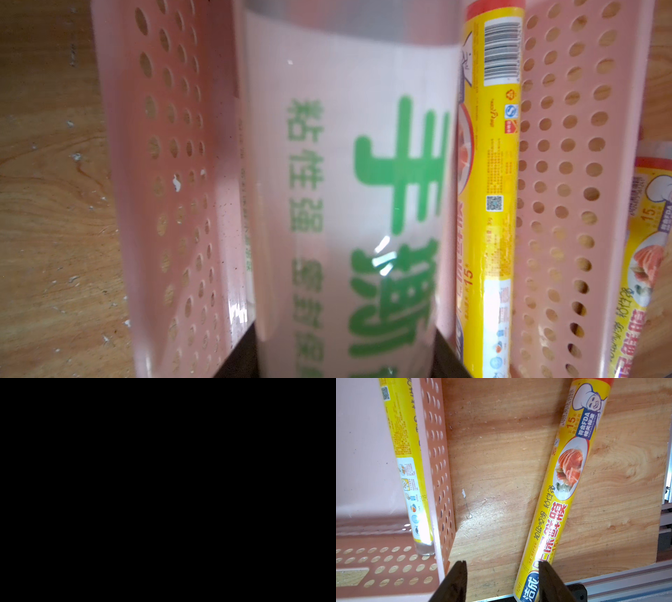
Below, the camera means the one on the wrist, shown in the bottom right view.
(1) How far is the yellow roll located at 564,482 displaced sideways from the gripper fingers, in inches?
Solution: right: 2.6
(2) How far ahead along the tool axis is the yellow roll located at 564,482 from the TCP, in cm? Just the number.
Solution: 9.8
